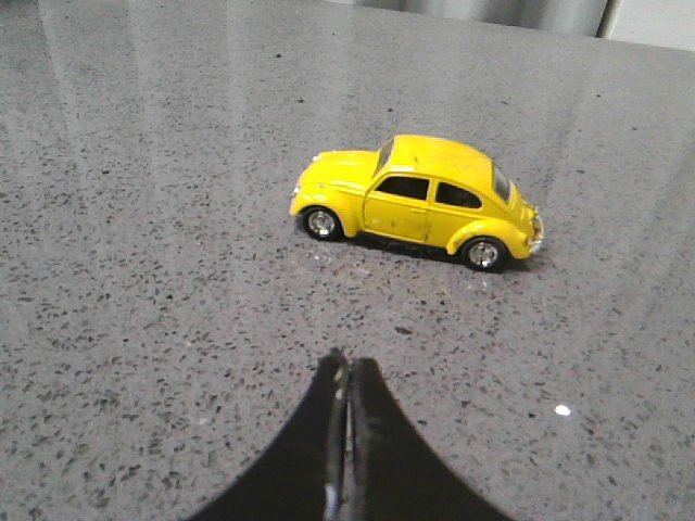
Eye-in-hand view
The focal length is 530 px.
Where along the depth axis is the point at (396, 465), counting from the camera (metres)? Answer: The camera is 0.073 m from the point at (396, 465).
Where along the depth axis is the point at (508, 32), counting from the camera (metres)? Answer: The camera is 0.552 m from the point at (508, 32).
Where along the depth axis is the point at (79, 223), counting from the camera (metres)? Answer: The camera is 0.222 m from the point at (79, 223).
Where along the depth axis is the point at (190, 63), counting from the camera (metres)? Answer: The camera is 0.388 m from the point at (190, 63).
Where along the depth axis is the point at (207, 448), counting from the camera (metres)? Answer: The camera is 0.147 m from the point at (207, 448).
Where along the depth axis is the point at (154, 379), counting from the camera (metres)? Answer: The camera is 0.164 m from the point at (154, 379).
